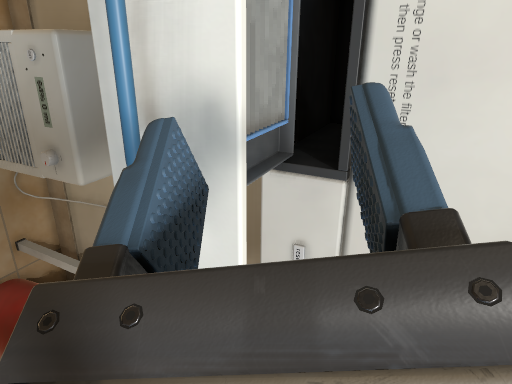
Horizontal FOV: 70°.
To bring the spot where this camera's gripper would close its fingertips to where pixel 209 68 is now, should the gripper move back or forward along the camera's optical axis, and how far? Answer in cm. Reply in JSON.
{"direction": "forward", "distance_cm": 8.1}

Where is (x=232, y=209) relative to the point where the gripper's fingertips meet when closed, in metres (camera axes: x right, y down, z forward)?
(-0.020, 0.029, 0.107)

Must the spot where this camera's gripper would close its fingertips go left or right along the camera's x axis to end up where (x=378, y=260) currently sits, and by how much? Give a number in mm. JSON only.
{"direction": "right", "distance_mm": 17}

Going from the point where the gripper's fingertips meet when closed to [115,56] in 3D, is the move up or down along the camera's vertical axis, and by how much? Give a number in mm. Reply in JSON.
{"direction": "up", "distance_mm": 55}

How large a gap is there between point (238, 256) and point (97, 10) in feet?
0.606

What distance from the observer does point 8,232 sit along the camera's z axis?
1.272 metres

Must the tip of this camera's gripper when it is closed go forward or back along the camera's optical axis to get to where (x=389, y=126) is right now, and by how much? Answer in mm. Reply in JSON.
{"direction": "back", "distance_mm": 35}

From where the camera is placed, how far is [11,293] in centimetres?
122.3

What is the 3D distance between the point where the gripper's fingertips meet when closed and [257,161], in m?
0.352

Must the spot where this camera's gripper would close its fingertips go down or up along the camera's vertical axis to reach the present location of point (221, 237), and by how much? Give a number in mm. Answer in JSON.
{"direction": "down", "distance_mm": 48}

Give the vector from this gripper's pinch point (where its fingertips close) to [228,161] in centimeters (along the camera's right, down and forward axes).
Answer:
(-2.2, -0.2, 9.6)

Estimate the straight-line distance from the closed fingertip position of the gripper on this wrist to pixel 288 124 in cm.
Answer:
39.9

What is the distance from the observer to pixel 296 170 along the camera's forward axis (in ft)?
1.705

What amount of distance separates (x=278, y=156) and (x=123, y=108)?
1.080ft

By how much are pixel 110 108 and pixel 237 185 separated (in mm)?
110

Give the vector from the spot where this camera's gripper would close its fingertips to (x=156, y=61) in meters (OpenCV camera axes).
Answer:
(-0.067, -0.064, 0.096)

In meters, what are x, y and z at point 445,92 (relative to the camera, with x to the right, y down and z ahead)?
(0.212, -0.111, 0.406)

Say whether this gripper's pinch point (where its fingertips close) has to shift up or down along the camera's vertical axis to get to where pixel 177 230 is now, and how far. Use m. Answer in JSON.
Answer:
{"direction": "down", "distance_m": 0.029}

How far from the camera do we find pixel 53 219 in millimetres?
1421

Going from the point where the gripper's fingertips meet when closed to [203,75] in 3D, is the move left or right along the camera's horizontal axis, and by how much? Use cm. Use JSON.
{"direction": "left", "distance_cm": 3.6}
